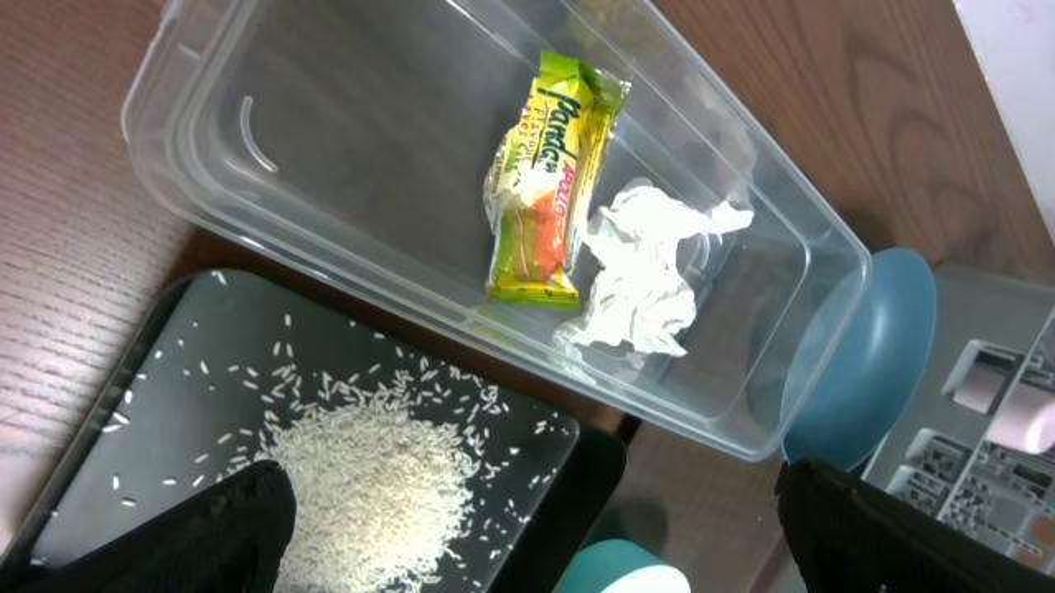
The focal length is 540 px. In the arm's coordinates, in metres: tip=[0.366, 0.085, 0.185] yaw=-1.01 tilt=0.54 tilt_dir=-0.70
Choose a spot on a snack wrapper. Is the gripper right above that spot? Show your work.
Snack wrapper: pixel (544, 172)
Spot straight below the gripper: (334, 266)
Error right in the image ≈ 0.092 m
Error up in the image ≈ 0.043 m
Image right, in the arm's axes = (cos(yaw), sin(yaw)) = (cos(-1.01), sin(-1.01)) = (0.532, -0.847)
Image up, in the arm's axes = (-sin(yaw), cos(yaw)) = (0.847, 0.532)
Move = error right × image right + error up × image up = 0.092 × (0.532, -0.847) + 0.043 × (0.847, 0.532) = (0.085, -0.055) m
New position = tip + move = (0.366, 0.085) + (0.085, -0.055) = (0.451, 0.030) m
Length of the move = √(0.085² + (-0.055)²) = 0.101 m
Lined up (within 0.02 m)? 0.101 ≥ 0.02, so no
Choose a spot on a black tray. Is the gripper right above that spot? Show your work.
Black tray: pixel (215, 323)
Spot straight below the gripper: (334, 266)
Error right in the image ≈ -0.051 m
Error up in the image ≈ -0.023 m
Image right, in the arm's axes = (cos(yaw), sin(yaw)) = (cos(-1.01), sin(-1.01)) = (0.532, -0.847)
Image up, in the arm's axes = (-sin(yaw), cos(yaw)) = (0.847, 0.532)
Move = error right × image right + error up × image up = -0.051 × (0.532, -0.847) + (-0.023) × (0.847, 0.532) = (-0.047, 0.031) m
New position = tip + move = (0.366, 0.085) + (-0.047, 0.031) = (0.319, 0.116) m
Length of the move = √((-0.047)² + 0.031²) = 0.056 m
Lined up (within 0.02 m)? 0.056 ≥ 0.02, so no
